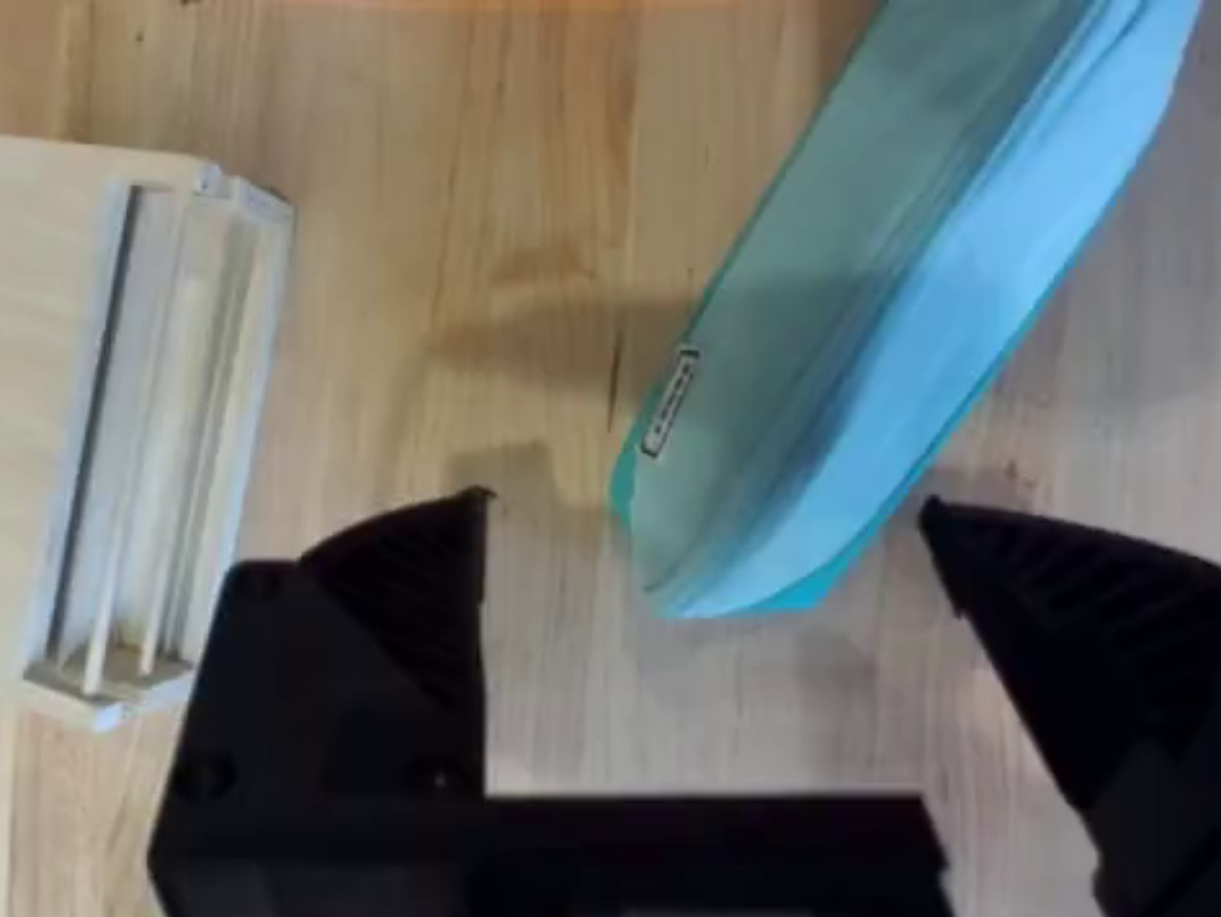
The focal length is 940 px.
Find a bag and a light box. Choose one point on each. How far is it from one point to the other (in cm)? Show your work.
Bag: at (884, 336), depth ≈ 20.7 cm
Light box: at (73, 423), depth ≈ 30.8 cm
Offset across the image ≈ 22.4 cm
Depth offset = 30.8 - 20.7 = 10.1 cm
Straight-line distance = sqrt(offset across the image^2 + depth offset^2) = sqrt(22.4^2 + 10.1^2) = 24.6 cm
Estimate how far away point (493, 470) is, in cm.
33.2
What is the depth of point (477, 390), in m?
0.334
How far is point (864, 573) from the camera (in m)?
0.304
